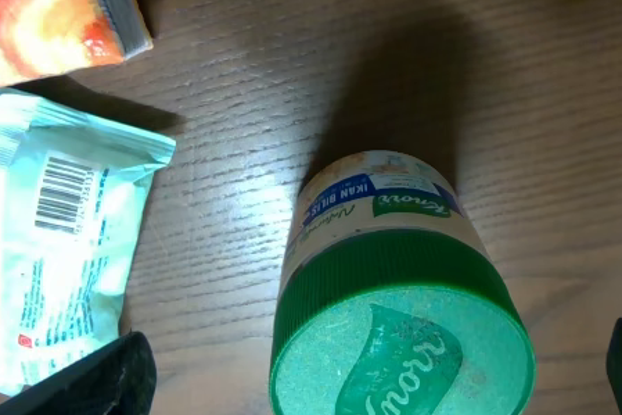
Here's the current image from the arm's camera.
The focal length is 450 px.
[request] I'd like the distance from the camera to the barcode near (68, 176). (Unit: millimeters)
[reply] 142 millimeters
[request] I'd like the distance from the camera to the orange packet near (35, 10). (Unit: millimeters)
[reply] 114 millimeters
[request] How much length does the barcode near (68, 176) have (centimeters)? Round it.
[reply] 2 centimeters
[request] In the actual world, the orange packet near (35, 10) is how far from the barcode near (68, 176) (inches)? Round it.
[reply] 2 inches
